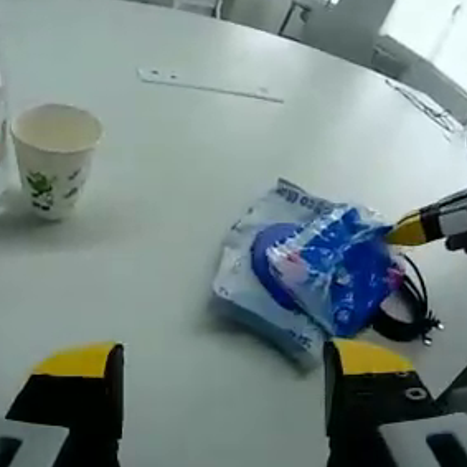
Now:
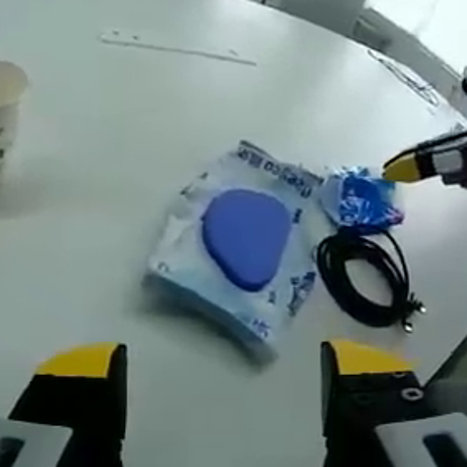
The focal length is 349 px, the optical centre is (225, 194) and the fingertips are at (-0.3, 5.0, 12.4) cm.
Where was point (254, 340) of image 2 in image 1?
[300, 351]
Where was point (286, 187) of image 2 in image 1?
[320, 220]
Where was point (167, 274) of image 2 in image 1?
[228, 297]
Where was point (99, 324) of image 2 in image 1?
[161, 339]
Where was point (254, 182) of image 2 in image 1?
[293, 216]
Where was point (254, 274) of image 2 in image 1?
[297, 296]
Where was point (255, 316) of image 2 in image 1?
[300, 331]
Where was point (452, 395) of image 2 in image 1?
[463, 402]
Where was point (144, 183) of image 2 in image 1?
[199, 218]
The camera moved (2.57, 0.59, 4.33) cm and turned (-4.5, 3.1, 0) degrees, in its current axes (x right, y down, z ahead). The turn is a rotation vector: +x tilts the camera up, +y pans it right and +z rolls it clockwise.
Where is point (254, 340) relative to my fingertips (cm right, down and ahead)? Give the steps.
Match in image 1: (300, 351)
Lens distortion: too large to triangulate
Estimated depth ≈ 21.3 cm
Right of the camera ≈ 1.9 cm
Down from the camera ≈ 9.5 cm
Offset = (right, down, depth) - fingertips = (1.9, 9.5, 21.3) - (-0.3, 5.0, 12.4) = (2.2, 4.5, 8.9) cm
Is that point where the fingertips would close? no
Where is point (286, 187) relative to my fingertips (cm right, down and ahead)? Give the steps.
Match in image 1: (320, 220)
Lens distortion: too large to triangulate
Estimated depth ≈ 35.4 cm
Right of the camera = (x - centre x) · depth / focal length = (286 - 225) · 35.4 / 349 = 6.2 cm
Down from the camera = (y - centre y) · depth / focal length = (187 - 194) · 35.4 / 349 = -0.7 cm
Offset = (right, down, depth) - fingertips = (6.2, -0.7, 35.4) - (-0.3, 5.0, 12.4) = (6.5, -5.7, 23.0) cm
Is that point where the fingertips would close? no
